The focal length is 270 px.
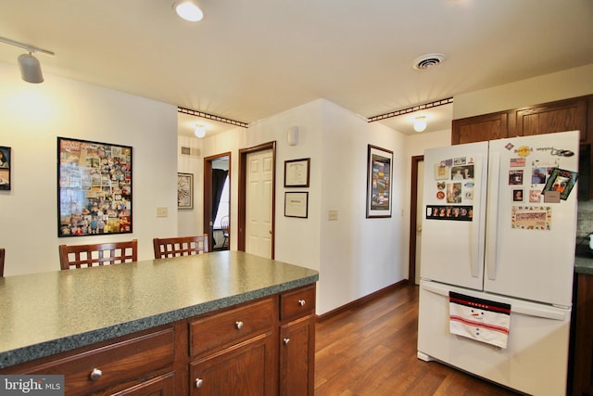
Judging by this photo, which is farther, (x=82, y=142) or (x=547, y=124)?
(x=82, y=142)

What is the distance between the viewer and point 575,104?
2012 millimetres

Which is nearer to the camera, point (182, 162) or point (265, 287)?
point (265, 287)

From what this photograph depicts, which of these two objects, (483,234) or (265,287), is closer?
(265,287)

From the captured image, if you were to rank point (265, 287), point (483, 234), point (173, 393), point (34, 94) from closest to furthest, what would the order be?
point (173, 393)
point (265, 287)
point (483, 234)
point (34, 94)

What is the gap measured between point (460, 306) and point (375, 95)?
2056mm

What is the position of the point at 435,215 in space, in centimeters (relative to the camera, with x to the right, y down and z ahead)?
(114, 14, 225)

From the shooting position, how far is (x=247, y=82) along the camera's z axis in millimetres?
2523

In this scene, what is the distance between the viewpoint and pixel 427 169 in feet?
7.58

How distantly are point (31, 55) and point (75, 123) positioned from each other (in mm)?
664

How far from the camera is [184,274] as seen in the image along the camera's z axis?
57.9 inches

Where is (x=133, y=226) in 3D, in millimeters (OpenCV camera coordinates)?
(-1722, 304, 2895)

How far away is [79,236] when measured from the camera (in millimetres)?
2572

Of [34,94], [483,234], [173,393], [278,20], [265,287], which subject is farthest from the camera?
[34,94]

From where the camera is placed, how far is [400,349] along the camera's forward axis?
8.18 feet

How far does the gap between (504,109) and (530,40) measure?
769 mm

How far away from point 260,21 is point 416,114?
2374 millimetres

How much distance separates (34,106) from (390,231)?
4.25 meters

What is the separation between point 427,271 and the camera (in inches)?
90.5

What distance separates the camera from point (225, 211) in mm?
6387

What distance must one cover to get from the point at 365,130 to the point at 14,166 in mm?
3551

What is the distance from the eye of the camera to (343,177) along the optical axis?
3.21 metres

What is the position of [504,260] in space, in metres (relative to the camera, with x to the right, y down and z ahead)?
(1.46, 0.44, 1.92)
